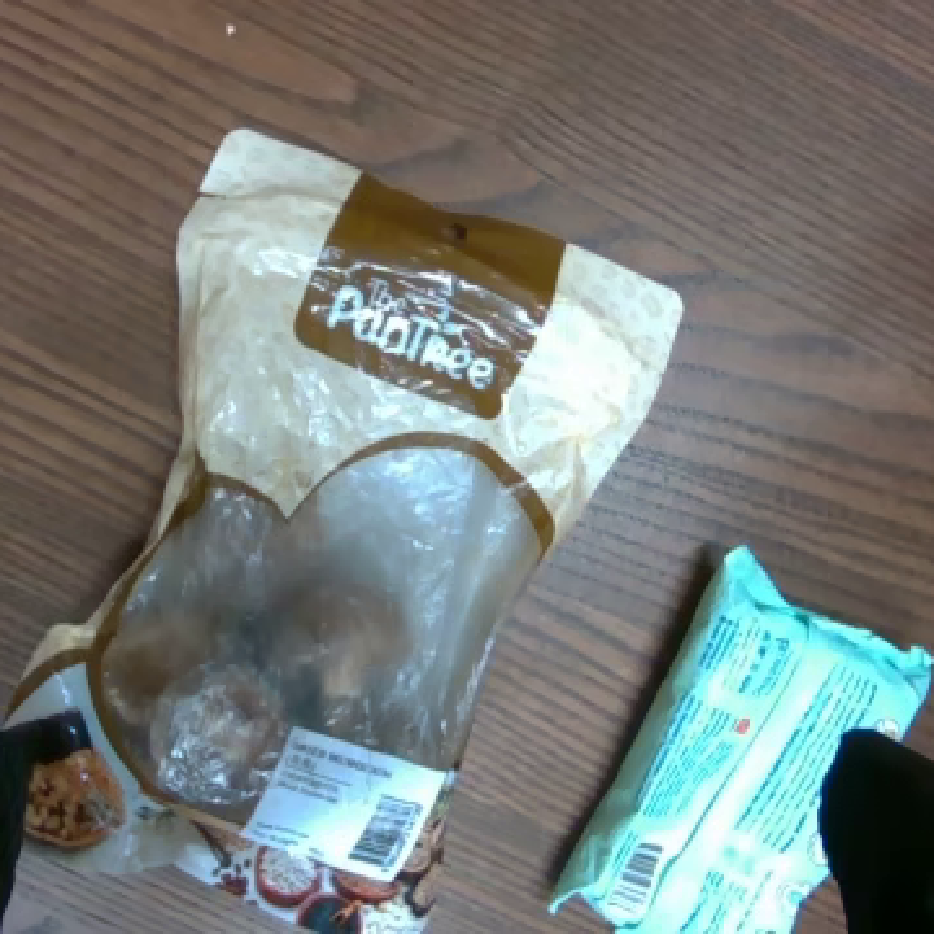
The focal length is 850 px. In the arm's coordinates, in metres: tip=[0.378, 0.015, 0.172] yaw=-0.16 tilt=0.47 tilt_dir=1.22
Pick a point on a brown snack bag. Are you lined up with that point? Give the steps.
Brown snack bag: at (426, 351)
Spot straight below the gripper: (364, 589)
Offset right in the image ≈ 0.018 m
Offset up in the image ≈ 0.070 m
Image right, in the arm's axes = (cos(yaw), sin(yaw)) = (cos(-0.16), sin(-0.16)) = (0.987, -0.159)
Image up, in the arm's axes = (-sin(yaw), cos(yaw)) = (0.159, 0.987)
Move = offset right · image right + offset up · image up = 0.018 · (0.987, -0.159) + 0.070 · (0.159, 0.987) = (0.029, 0.066) m
New position = tip + move = (0.378, 0.015) + (0.029, 0.066) = (0.407, 0.081) m
Length of the move = √(0.029² + 0.066²) = 0.072 m
Lined up (within 0.02 m)? 0.072 ≥ 0.02, so no
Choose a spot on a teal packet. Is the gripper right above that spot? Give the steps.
Teal packet: at (699, 860)
Spot straight below the gripper: (364, 589)
Offset right in the image ≈ 0.106 m
Offset up in the image ≈ -0.087 m
Image right, in the arm's axes = (cos(yaw), sin(yaw)) = (cos(-0.16), sin(-0.16)) = (0.987, -0.159)
Image up, in the arm's axes = (-sin(yaw), cos(yaw)) = (0.159, 0.987)
Move = offset right · image right + offset up · image up = 0.106 · (0.987, -0.159) + (-0.087) · (0.159, 0.987) = (0.091, -0.103) m
New position = tip + move = (0.378, 0.015) + (0.091, -0.103) = (0.469, -0.088) m
Length of the move = √(0.091² + (-0.103)²) = 0.137 m
Lined up (within 0.02 m)? 0.137 ≥ 0.02, so no
